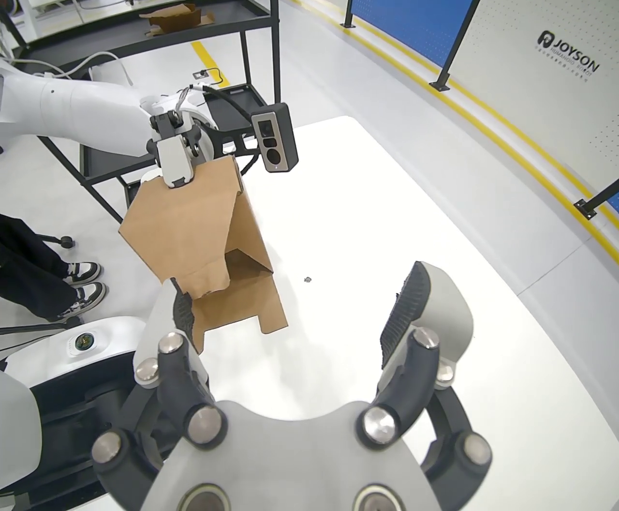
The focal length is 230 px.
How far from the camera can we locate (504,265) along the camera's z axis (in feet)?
3.727

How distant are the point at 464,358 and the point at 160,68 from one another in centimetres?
264.7

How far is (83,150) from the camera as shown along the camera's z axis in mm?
823

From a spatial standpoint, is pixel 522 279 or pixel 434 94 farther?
pixel 434 94

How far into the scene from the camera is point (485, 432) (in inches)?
12.98

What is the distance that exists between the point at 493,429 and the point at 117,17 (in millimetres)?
1446

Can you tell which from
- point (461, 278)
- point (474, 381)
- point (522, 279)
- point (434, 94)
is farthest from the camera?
point (434, 94)

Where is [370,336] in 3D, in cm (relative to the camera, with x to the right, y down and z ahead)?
(11.3, 14.2, 39.4)

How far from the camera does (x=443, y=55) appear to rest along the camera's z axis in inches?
66.34

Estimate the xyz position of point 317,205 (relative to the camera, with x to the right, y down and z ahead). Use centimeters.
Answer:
(3.2, -10.1, 51.9)

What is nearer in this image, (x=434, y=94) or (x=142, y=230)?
(x=142, y=230)

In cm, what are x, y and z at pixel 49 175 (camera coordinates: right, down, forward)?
(-143.7, -43.8, 123.9)

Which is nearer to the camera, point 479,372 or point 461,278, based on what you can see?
point 479,372

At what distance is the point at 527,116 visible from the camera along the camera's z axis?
4.763 feet

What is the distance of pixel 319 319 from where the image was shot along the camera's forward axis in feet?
1.327

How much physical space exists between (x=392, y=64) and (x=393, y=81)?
0.276 metres

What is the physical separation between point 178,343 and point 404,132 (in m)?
1.880

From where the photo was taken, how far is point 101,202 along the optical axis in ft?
2.690

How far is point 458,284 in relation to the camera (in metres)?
0.443

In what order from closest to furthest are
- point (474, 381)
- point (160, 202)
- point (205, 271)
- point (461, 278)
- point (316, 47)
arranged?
point (205, 271) → point (160, 202) → point (474, 381) → point (461, 278) → point (316, 47)

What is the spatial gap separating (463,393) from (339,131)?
64.6cm

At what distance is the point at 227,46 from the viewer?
2.044 m

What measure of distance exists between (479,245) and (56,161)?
2.425 m
